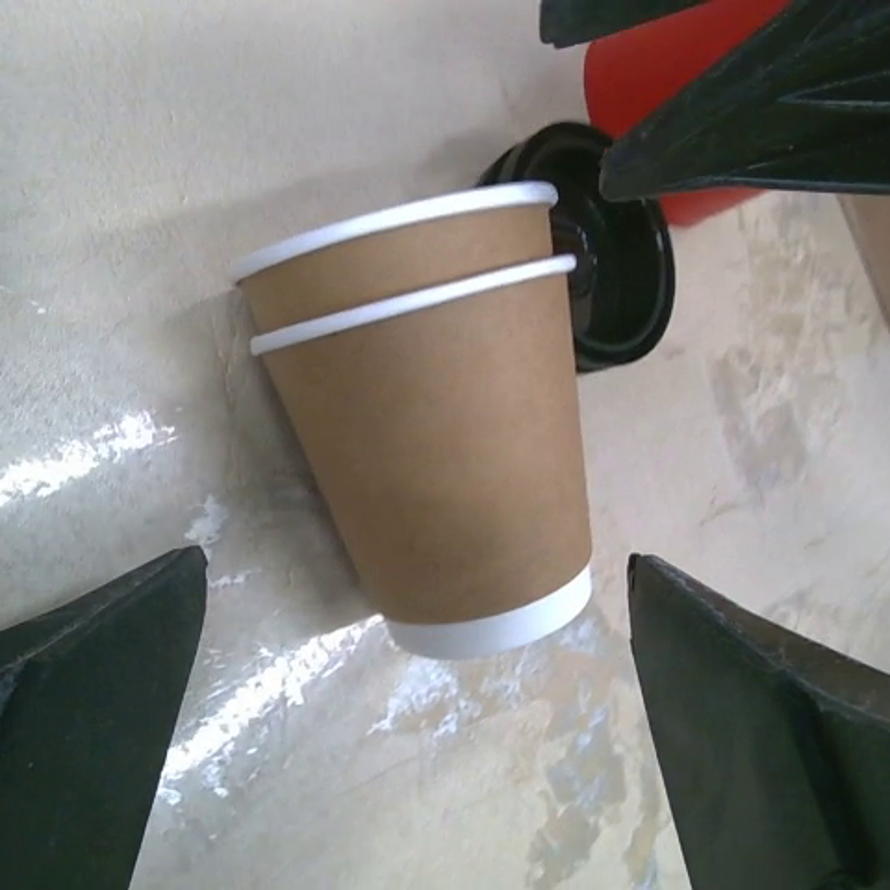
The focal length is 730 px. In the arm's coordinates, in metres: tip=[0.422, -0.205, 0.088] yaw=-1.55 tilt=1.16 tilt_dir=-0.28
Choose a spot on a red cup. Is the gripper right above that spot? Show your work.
Red cup: pixel (640, 65)
Going straight down, the gripper lands at: (273, 583)
Gap right in the picture ≈ 0.138 m
Gap up in the picture ≈ 0.222 m
Picture right, in the arm's axes = (cos(yaw), sin(yaw)) = (cos(-1.55), sin(-1.55)) = (0.021, -1.000)
Picture up, in the arm's axes = (-sin(yaw), cos(yaw)) = (1.000, 0.021)
Move = gap right · picture right + gap up · picture up = 0.138 · (0.021, -1.000) + 0.222 · (1.000, 0.021) = (0.225, -0.133) m
Target = tip + move = (0.422, -0.205) + (0.225, -0.133) = (0.647, -0.338) m
Distance to move = √(0.225² + (-0.133)²) = 0.261 m
Lined up (within 0.02 m)? 0.261 ≥ 0.02, so no
